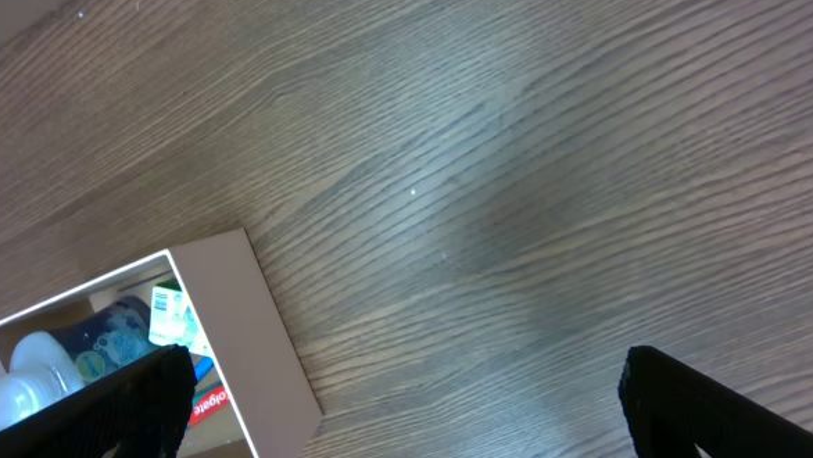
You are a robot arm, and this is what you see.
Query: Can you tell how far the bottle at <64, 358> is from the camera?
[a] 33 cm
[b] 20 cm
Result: [a] 33 cm
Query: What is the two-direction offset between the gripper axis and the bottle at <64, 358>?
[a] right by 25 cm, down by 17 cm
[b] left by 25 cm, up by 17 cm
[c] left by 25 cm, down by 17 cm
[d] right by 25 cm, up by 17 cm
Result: [c] left by 25 cm, down by 17 cm
